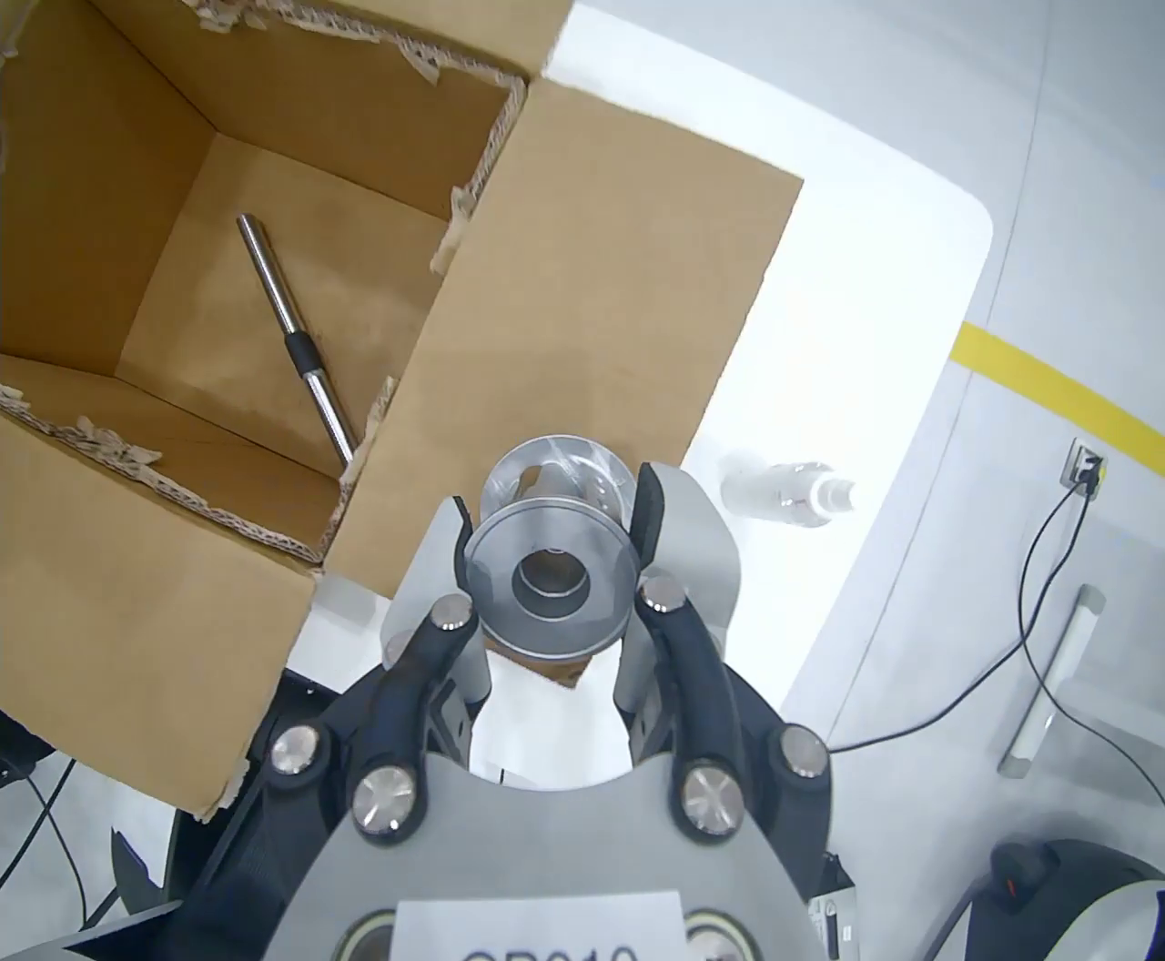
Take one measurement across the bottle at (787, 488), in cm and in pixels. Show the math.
True span ≈ 3.5 cm
Edge pixels: (787, 464), (787, 523)
Span in the image = 523 - 464 = 59 px
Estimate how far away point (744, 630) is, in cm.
35.1
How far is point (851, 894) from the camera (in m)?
0.83
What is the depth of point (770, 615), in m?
0.35
